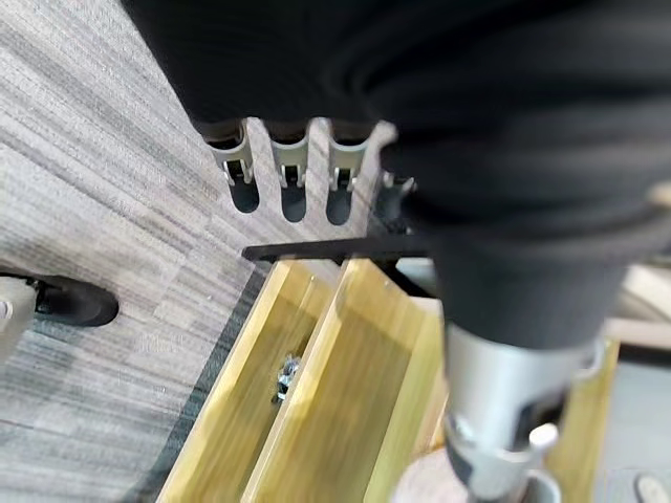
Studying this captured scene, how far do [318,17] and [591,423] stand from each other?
0.447m

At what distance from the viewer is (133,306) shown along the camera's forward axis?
52.2 cm

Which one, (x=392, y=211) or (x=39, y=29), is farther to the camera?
(x=39, y=29)

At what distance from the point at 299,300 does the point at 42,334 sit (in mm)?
369

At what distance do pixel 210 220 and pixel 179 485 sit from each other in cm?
42.2

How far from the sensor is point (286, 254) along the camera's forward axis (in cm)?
51.7

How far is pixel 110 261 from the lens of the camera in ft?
1.646

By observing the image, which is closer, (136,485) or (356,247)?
(356,247)

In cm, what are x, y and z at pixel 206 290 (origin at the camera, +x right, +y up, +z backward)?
(-24.8, -3.2, -58.7)

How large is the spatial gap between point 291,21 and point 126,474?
686 millimetres

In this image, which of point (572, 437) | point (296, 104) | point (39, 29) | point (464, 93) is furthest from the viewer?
point (39, 29)

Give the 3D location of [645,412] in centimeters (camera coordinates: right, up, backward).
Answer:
(32.8, -15.1, -35.2)

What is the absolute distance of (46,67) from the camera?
440 mm

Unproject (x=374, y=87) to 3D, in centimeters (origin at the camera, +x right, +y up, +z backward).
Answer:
(0.5, 3.1, -5.5)

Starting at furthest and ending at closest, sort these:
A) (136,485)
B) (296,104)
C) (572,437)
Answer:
(136,485), (572,437), (296,104)

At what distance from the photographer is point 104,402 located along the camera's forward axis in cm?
50.2

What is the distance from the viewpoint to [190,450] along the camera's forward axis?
0.495 m

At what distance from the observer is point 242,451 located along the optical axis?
1.728 feet

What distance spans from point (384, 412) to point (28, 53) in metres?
0.704

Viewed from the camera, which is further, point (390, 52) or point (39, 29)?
point (39, 29)

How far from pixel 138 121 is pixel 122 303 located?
289mm

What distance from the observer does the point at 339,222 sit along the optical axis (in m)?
0.186

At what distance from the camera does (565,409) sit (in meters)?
0.062
